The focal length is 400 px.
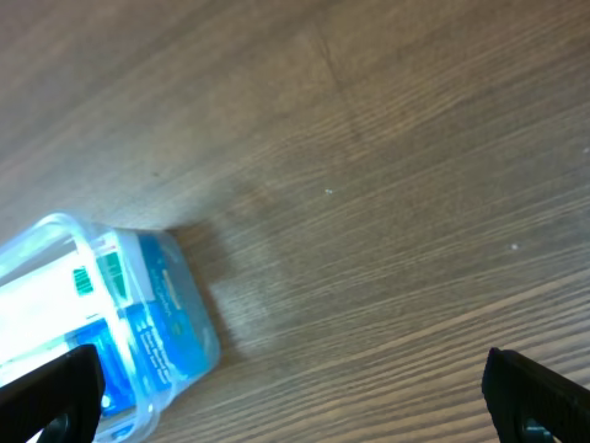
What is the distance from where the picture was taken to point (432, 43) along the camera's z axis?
0.252 metres

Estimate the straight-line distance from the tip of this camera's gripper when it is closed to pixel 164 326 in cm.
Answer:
17.9

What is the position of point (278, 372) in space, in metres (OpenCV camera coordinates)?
(-0.012, 0.107, 0.284)

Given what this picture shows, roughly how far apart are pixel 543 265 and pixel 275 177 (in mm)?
179

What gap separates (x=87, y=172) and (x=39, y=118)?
74 millimetres

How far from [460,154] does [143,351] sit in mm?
222

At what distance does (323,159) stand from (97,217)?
197 millimetres

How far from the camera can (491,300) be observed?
0.241m

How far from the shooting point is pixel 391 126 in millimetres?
260

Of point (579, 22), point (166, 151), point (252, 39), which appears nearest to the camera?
point (579, 22)

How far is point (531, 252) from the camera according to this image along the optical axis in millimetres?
234

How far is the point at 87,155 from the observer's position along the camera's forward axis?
1.108ft

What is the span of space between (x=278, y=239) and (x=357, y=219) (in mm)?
58

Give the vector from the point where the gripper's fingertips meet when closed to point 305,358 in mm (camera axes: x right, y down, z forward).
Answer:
(6, 61, 183)

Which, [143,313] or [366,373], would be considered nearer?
[143,313]

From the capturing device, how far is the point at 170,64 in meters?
0.313

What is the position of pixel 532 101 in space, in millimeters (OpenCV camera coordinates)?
(143, -72, 234)

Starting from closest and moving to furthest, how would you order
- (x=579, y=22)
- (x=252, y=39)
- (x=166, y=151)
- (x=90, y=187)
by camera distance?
1. (x=579, y=22)
2. (x=252, y=39)
3. (x=166, y=151)
4. (x=90, y=187)

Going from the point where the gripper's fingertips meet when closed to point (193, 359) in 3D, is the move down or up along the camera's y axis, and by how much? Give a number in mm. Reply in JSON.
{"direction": "down", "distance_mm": 57}

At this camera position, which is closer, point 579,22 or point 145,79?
point 579,22

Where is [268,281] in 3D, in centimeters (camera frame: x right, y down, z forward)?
(-1.9, 4.3, 28.6)

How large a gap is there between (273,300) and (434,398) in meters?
0.123

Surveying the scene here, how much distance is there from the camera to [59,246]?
0.233m

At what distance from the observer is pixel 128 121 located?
12.80 inches

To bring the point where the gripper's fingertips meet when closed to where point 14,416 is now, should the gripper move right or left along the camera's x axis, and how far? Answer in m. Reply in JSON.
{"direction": "left", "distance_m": 0.048}

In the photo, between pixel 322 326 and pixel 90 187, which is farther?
pixel 90 187

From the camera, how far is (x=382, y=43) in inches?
10.32
